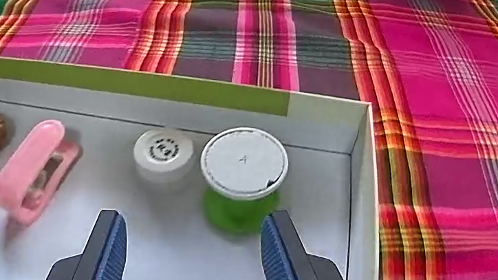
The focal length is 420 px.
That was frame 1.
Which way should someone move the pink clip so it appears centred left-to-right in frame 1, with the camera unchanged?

right

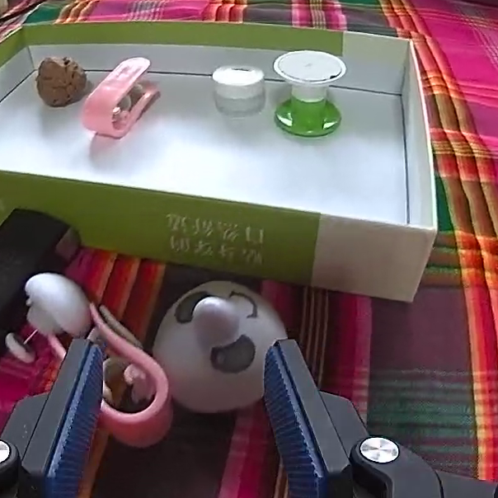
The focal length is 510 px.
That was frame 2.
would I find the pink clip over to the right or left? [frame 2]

left

